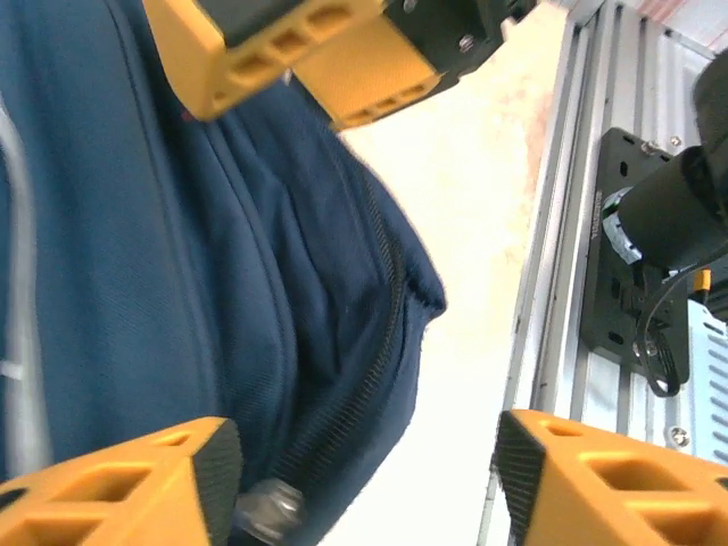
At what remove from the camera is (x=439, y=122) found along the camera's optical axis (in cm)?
31.7

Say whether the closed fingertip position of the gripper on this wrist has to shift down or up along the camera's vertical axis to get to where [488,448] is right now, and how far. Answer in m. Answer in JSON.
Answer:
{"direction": "down", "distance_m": 0.056}

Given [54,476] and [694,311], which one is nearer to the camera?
[54,476]

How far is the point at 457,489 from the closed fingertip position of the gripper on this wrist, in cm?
14.5

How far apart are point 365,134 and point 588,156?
0.182 m

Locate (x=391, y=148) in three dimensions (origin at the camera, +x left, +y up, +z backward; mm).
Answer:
(-22, 81, -294)

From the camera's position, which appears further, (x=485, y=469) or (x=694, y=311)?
(x=694, y=311)

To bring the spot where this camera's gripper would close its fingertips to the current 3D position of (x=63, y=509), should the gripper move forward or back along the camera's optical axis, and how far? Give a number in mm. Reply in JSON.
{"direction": "back", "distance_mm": 35}

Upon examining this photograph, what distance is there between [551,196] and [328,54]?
0.707 ft

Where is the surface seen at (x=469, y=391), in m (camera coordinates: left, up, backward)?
(-0.058, -0.064, -0.235)

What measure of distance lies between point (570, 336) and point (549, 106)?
0.199 meters

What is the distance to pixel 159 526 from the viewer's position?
61 millimetres

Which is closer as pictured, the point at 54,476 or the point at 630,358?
the point at 54,476

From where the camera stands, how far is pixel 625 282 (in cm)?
28.3

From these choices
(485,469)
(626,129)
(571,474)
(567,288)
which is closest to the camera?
(571,474)

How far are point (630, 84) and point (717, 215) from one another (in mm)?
223

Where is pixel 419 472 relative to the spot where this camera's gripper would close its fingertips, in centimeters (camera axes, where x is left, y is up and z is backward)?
(-2.8, -6.2, -11.6)

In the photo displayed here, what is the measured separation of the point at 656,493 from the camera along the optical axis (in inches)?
2.35

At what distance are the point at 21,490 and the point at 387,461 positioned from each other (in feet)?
0.551

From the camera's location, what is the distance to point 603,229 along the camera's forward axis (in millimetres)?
301

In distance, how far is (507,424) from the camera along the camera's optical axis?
87mm

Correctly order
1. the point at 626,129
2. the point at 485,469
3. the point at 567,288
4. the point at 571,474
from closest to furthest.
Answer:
the point at 571,474 → the point at 485,469 → the point at 567,288 → the point at 626,129

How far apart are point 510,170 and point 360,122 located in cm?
17.5

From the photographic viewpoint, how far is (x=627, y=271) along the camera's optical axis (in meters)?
0.288

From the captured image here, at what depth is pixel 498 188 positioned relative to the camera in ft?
0.999

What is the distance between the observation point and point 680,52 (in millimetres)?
458

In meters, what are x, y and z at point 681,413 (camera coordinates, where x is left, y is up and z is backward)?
(-0.193, -0.086, -0.262)
